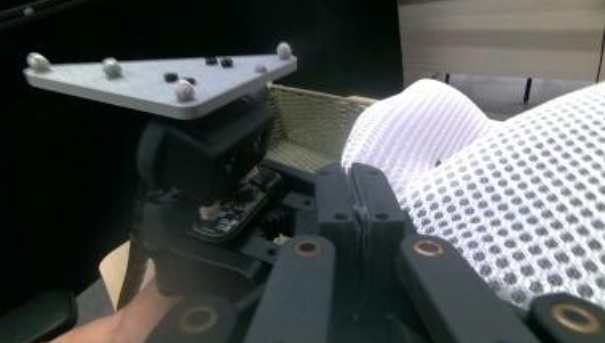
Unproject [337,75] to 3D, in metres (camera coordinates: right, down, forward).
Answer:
(0.128, -0.345, 1.246)

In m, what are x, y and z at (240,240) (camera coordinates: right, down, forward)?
(-0.023, 0.026, 0.132)

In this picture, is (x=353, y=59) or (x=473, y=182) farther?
(x=353, y=59)

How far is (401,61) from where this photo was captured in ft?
4.635

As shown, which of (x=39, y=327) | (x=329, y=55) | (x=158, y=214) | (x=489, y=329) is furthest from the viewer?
(x=329, y=55)

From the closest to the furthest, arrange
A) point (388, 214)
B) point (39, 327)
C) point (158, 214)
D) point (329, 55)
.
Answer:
point (388, 214)
point (158, 214)
point (39, 327)
point (329, 55)

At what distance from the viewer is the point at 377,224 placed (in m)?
0.075

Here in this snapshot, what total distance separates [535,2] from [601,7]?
0.638 feet

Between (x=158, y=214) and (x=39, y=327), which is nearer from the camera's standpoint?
(x=158, y=214)

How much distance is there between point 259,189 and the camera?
0.146 m

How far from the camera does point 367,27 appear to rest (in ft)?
4.093

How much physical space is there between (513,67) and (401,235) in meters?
1.629

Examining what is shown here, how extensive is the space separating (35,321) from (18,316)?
3.6 cm

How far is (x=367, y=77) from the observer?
1336 mm

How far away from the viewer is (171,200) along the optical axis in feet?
0.443

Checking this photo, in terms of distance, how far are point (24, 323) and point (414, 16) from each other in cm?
167.9

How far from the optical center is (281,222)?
0.147 meters

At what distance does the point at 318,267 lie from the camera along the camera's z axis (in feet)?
0.208

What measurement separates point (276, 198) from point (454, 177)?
0.077m

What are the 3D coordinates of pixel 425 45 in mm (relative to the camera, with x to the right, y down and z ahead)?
(584, -598, 1615)

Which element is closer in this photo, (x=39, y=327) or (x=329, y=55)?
(x=39, y=327)

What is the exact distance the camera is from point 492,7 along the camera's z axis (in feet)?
4.321

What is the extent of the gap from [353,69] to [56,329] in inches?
44.68
